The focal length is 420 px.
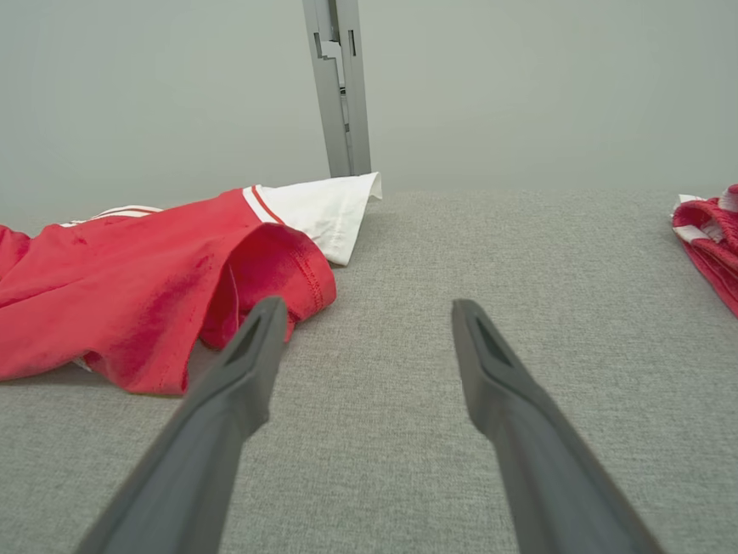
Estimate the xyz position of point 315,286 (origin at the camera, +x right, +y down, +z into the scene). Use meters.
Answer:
(-0.033, 0.006, 0.258)

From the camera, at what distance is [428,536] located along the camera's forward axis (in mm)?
164

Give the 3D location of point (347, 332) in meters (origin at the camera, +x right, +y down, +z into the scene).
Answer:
(-0.013, 0.034, 0.255)

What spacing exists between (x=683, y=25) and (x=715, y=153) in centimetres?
20.7

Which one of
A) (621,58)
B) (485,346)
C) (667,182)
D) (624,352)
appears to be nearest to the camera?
(485,346)

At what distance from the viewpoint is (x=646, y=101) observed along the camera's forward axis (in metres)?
0.63

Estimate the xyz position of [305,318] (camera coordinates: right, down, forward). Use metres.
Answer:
(-0.039, 0.025, 0.256)

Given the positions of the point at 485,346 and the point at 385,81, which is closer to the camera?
the point at 485,346

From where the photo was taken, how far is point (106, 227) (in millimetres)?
335

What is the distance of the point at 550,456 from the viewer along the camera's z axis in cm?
6.7

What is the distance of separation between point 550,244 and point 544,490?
28.6 cm

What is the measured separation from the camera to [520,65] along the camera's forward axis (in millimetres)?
625

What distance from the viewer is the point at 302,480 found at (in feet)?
0.61

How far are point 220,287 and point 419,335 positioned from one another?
0.12 meters

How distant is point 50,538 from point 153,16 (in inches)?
29.01

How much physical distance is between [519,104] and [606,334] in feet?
1.71

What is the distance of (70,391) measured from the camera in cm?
23.8

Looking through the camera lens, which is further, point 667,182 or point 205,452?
point 667,182

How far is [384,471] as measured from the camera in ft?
0.61

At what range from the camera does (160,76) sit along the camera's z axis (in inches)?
27.23

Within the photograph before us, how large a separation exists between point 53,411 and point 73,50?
2.403 ft

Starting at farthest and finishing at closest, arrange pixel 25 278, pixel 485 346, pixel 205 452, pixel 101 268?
pixel 25 278 → pixel 101 268 → pixel 485 346 → pixel 205 452
